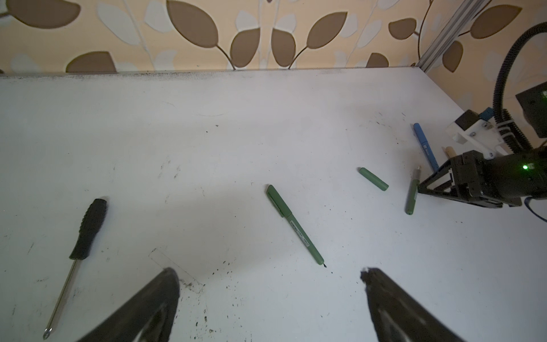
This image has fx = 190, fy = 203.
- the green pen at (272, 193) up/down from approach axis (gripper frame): 8.8 centimeters down.
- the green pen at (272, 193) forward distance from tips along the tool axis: 20.9 centimeters.
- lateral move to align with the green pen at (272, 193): 0.2 centimeters right.
